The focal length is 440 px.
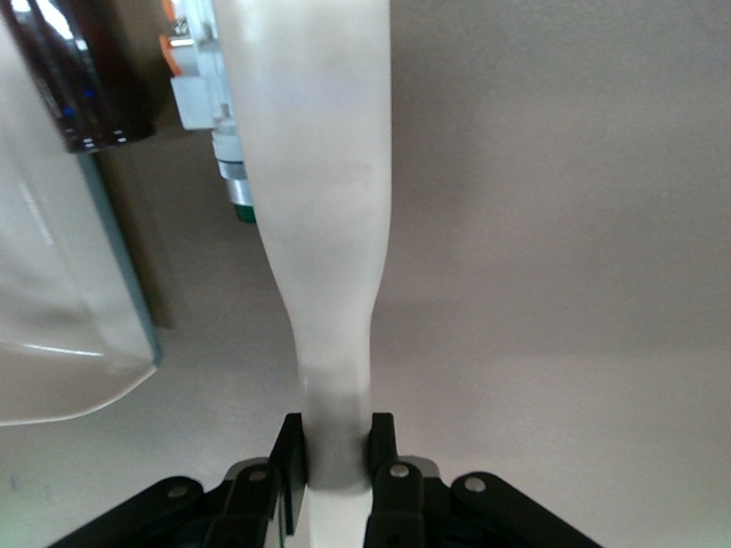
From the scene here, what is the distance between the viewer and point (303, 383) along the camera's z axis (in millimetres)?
151

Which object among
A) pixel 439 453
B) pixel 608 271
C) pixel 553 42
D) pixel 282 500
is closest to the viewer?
pixel 282 500

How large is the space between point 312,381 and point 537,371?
0.119 metres

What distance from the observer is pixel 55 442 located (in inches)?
10.65

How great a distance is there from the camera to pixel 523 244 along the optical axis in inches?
7.07

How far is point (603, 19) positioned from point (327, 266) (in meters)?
0.117

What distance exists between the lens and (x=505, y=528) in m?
0.093

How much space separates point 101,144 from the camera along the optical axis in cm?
15.5

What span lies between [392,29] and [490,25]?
0.032 meters

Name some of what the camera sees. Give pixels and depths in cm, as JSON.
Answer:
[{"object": "dark block", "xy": [81, 81], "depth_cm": 14.4}, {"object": "brush handle", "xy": [324, 228], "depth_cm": 12.7}]

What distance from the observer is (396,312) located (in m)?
0.202

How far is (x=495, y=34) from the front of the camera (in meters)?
0.143

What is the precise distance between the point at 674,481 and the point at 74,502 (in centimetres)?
37.8

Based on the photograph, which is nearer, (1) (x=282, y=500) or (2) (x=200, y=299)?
(1) (x=282, y=500)

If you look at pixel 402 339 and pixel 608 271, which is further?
pixel 402 339

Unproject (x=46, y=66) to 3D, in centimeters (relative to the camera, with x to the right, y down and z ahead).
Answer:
(-10.4, -6.7, 14.1)

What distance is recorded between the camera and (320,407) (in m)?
0.148

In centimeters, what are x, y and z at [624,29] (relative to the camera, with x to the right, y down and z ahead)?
(8.2, -7.9, 13.9)
